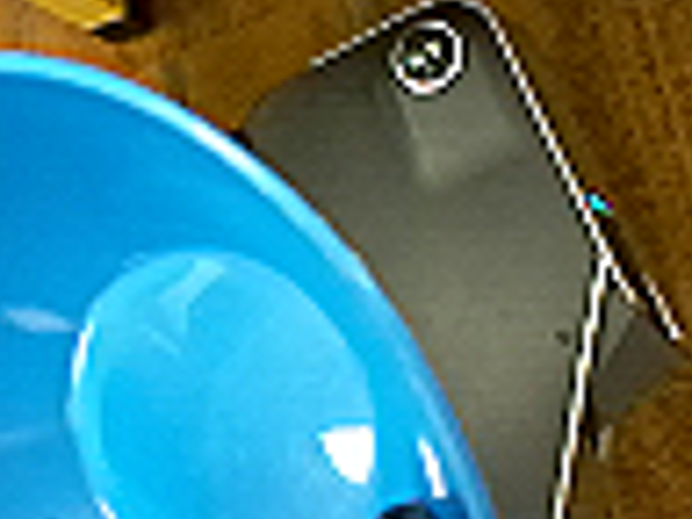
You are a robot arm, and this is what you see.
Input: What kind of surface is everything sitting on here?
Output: Everything is on a brown, wood-like surface.
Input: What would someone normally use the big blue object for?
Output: Holding food or small items
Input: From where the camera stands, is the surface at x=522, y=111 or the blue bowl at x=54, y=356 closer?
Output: It's the blue bowl at x=54, y=356.
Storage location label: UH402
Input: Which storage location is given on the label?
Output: The storage location is UH402.
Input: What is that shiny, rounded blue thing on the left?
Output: A bowl
